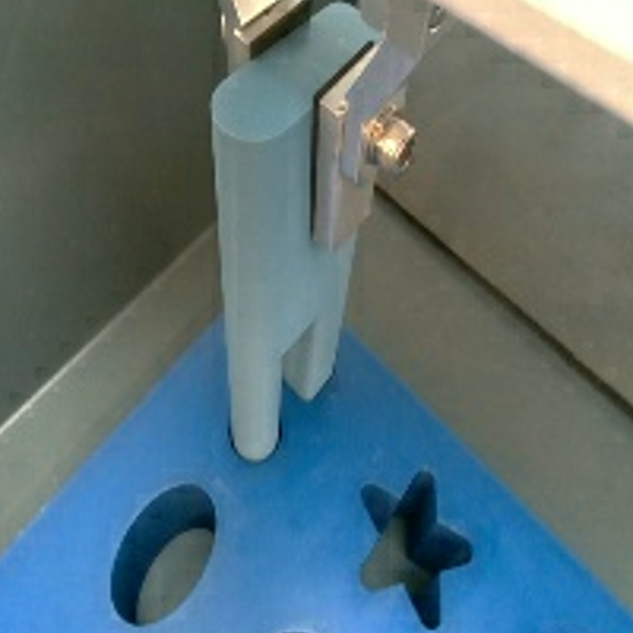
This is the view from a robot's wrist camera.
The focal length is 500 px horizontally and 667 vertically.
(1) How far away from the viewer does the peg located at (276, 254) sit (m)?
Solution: 0.139 m
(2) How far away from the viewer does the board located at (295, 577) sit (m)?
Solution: 0.194 m
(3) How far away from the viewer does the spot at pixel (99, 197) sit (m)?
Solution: 0.260 m
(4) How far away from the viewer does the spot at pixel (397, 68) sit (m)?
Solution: 0.105 m
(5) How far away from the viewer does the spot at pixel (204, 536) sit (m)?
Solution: 0.239 m
